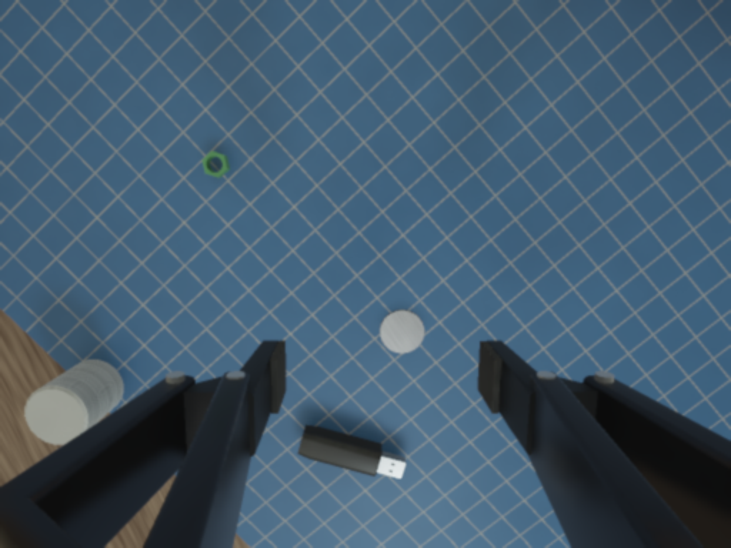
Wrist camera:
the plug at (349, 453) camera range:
230 mm
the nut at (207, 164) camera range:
216 mm
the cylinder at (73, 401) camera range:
206 mm
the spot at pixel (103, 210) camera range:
223 mm
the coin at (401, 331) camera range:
229 mm
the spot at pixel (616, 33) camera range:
206 mm
